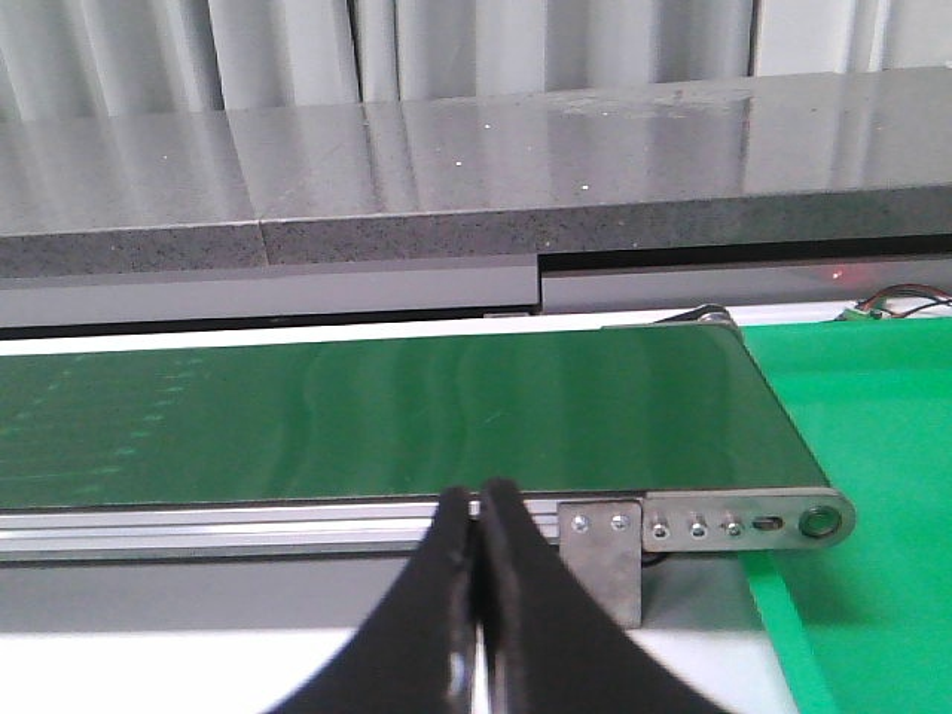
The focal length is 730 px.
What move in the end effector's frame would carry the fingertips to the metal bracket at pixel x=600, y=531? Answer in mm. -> 48 to the right, then 105 down, then 152 forward
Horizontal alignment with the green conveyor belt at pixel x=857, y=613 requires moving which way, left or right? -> right
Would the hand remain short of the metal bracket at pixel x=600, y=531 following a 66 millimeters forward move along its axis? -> yes
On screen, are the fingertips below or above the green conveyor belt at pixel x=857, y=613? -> above
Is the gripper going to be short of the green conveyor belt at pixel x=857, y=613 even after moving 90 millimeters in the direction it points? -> yes
